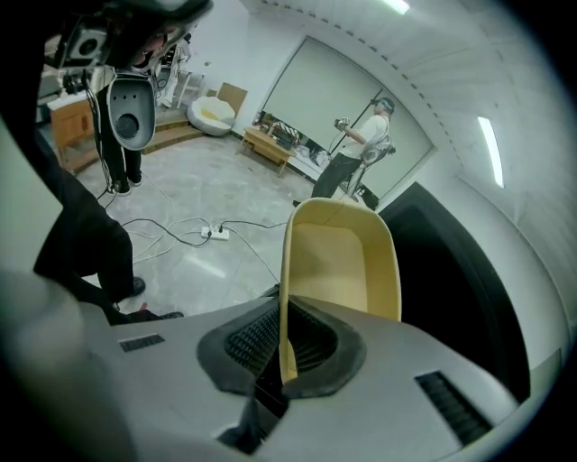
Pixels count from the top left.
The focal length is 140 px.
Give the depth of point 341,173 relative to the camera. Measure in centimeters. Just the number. 146.7
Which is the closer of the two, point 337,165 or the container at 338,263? container at 338,263
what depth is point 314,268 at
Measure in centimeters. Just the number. 14.5
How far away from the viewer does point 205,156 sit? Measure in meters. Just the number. 1.558
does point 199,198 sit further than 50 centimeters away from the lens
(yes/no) yes
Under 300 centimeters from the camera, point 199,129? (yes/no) yes
